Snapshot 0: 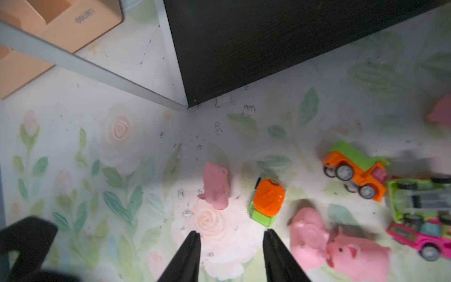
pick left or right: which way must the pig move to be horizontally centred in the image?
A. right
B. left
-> B
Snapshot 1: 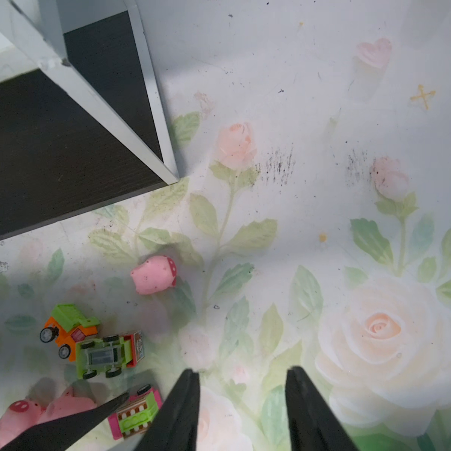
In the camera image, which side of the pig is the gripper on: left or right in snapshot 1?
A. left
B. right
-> B
